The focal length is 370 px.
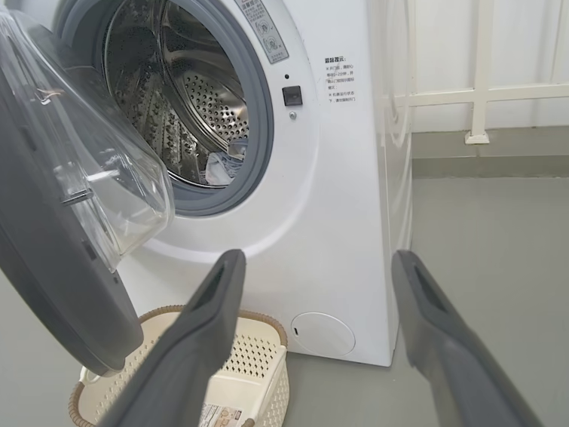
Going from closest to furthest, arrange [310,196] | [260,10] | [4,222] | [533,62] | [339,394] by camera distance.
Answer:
[4,222]
[260,10]
[310,196]
[339,394]
[533,62]

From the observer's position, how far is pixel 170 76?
0.755m

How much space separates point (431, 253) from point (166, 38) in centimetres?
71.7

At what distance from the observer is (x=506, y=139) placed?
113.1cm

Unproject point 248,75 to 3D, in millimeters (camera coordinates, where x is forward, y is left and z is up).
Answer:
(416, 41, 155)

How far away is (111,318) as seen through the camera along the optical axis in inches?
11.25

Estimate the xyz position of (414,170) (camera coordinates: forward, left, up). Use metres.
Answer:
(1.141, -0.411, 0.135)

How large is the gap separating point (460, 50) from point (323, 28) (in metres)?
0.903

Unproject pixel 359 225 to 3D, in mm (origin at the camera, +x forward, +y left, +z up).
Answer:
(458, -93, -16)

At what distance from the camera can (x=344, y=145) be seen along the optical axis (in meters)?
0.410

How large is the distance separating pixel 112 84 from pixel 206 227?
0.870 ft

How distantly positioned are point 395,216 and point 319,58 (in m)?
0.274

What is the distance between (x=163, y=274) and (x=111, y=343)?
1.211 feet

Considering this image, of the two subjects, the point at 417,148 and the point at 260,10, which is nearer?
the point at 260,10

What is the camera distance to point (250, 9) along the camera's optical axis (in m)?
0.381

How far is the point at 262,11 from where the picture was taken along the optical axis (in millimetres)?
378

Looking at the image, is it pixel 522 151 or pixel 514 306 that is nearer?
pixel 514 306

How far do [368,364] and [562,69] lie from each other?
3.348ft

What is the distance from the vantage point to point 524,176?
105.5 centimetres

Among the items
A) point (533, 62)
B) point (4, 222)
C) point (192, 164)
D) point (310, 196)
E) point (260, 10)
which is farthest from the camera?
point (533, 62)

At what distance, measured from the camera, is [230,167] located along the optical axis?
62.5 cm

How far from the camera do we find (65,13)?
0.459 meters

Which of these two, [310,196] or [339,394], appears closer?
[310,196]
